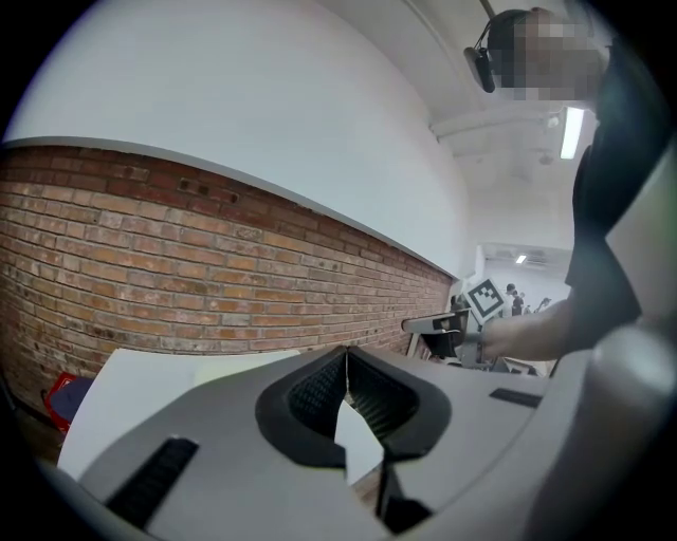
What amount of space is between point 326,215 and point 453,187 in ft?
6.541

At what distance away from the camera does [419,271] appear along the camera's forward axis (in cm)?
152.5

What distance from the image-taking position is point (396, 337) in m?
1.406

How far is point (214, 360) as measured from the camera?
0.484 meters

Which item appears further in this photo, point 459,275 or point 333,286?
point 459,275

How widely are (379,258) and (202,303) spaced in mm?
1012

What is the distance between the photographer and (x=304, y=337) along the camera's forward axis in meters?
0.785

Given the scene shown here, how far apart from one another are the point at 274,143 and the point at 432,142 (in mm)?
1656

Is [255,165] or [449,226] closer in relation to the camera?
[255,165]

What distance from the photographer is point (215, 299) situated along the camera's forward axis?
1.691 feet

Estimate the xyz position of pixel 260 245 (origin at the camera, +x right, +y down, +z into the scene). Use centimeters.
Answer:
(-33.0, -10.0, 60.9)

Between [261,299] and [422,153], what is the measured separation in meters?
1.609

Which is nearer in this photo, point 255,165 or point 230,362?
point 255,165

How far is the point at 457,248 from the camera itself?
6.323 ft

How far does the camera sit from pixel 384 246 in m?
1.109

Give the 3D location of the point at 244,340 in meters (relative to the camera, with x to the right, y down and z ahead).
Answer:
(-0.417, 0.306, 0.597)

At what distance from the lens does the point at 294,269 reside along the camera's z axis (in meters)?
0.717

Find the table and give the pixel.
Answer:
(128,391)
